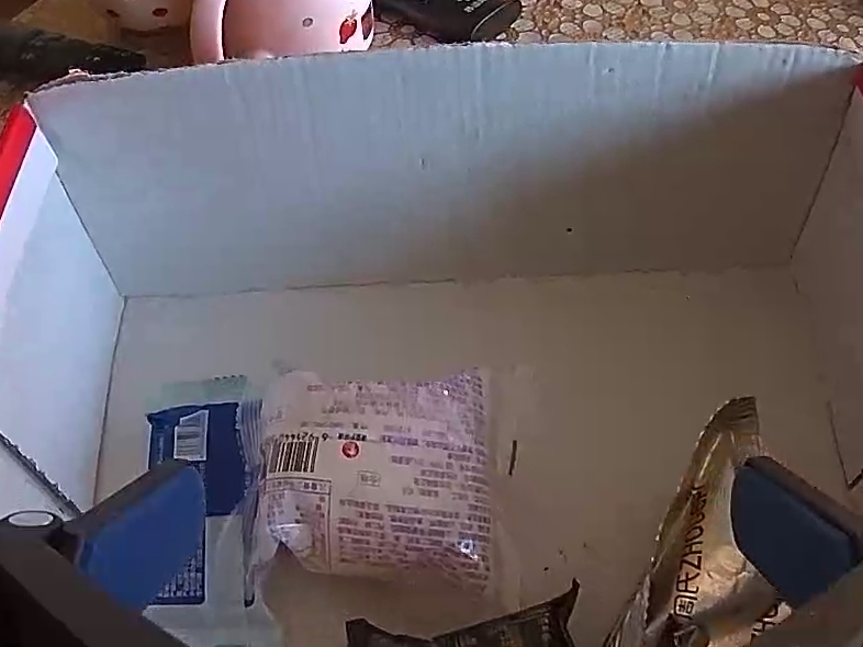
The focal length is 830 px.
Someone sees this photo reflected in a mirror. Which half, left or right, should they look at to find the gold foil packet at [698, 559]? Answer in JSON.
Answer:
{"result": "left"}
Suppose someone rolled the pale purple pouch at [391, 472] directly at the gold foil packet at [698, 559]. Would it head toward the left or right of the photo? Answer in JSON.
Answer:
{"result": "right"}
